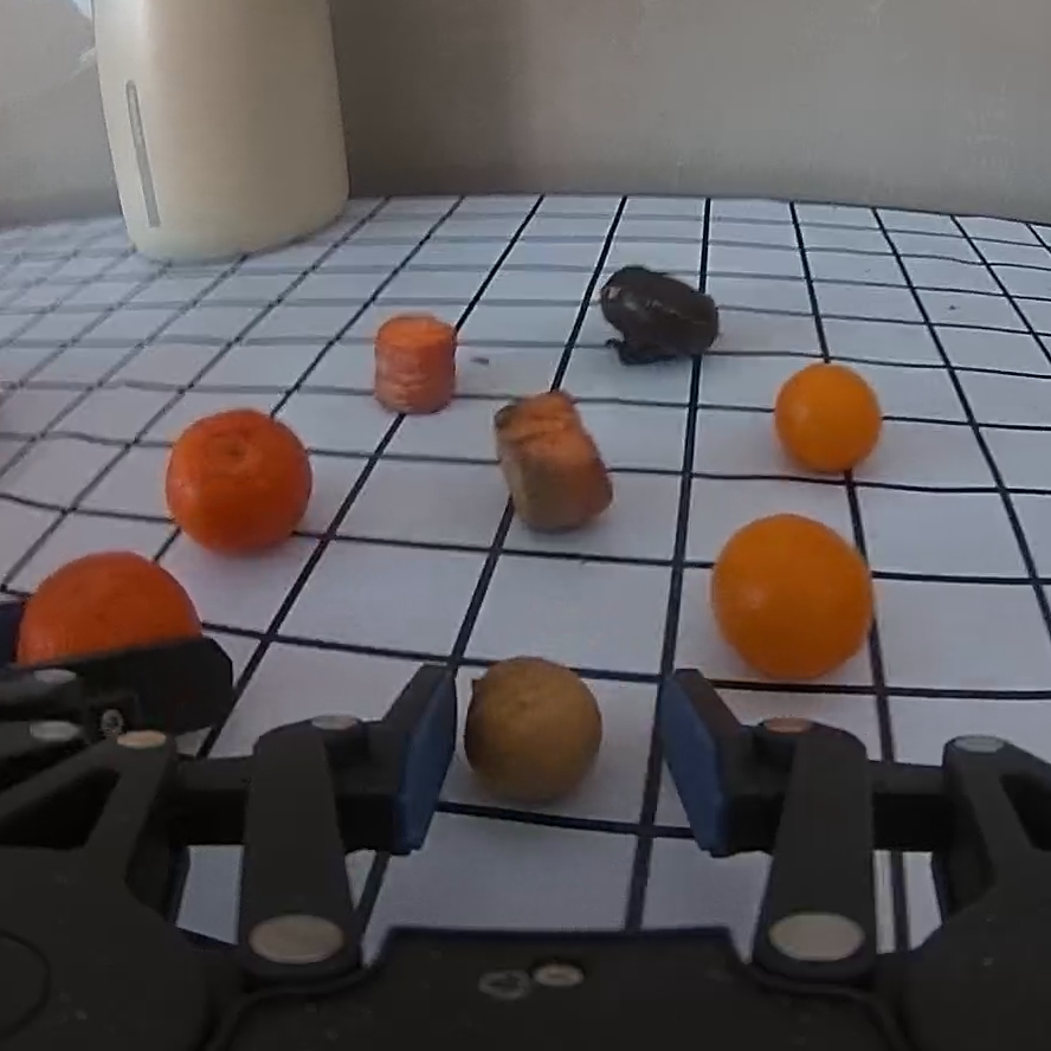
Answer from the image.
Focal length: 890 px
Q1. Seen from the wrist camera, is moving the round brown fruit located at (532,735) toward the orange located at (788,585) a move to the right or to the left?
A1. right

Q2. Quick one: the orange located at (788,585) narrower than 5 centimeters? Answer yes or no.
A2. yes

